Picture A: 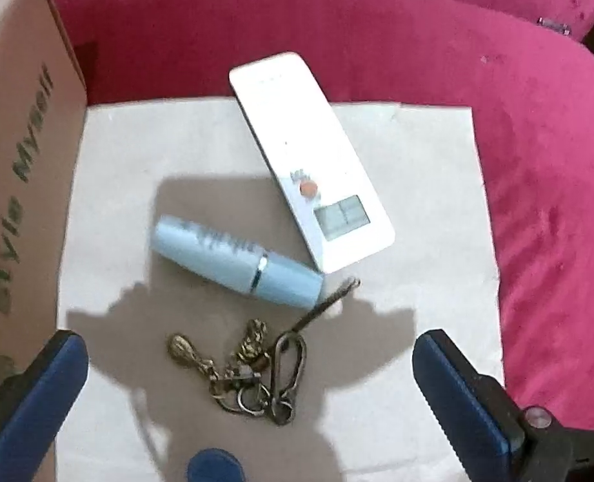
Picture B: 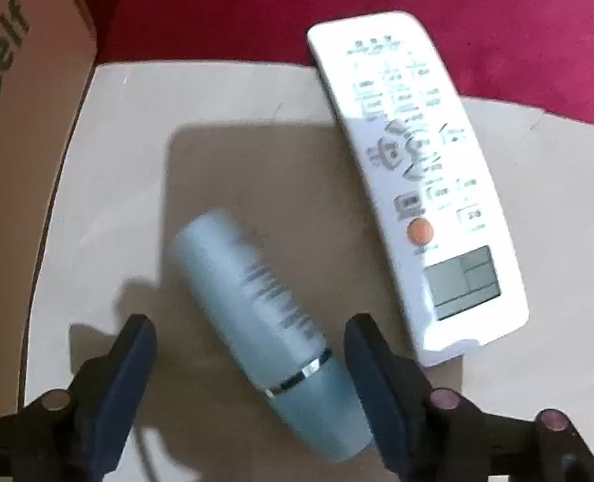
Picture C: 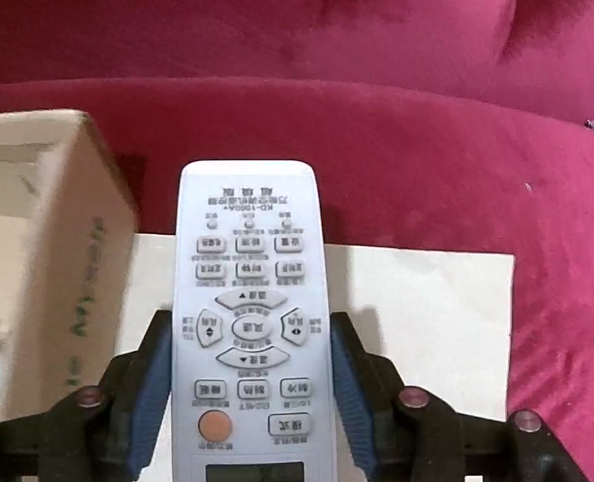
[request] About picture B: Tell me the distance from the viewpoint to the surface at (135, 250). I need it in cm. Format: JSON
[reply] {"estimate_cm": 13.7}
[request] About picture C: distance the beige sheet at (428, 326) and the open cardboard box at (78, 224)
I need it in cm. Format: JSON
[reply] {"estimate_cm": 21.2}
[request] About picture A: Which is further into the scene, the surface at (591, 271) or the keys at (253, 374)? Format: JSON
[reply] {"estimate": "surface at (591, 271)"}
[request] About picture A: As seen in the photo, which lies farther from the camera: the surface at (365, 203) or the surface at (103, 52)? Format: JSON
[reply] {"estimate": "surface at (103, 52)"}
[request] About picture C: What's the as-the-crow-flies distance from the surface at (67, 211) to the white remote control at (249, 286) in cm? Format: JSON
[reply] {"estimate_cm": 10.4}
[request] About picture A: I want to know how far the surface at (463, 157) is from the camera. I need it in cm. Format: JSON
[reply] {"estimate_cm": 24.2}
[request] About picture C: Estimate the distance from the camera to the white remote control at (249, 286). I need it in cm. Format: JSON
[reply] {"estimate_cm": 11.2}
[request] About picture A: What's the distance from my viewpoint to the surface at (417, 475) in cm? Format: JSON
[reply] {"estimate_cm": 18.5}
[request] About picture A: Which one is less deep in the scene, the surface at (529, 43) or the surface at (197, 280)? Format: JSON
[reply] {"estimate": "surface at (197, 280)"}
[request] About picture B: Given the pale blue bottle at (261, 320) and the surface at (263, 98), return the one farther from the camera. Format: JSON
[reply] {"estimate": "surface at (263, 98)"}
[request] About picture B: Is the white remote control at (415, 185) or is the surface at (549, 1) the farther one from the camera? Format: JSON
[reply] {"estimate": "surface at (549, 1)"}
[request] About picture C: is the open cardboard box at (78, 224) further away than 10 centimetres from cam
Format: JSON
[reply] {"estimate": true}
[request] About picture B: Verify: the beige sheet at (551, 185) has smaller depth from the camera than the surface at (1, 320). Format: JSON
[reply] {"estimate": false}
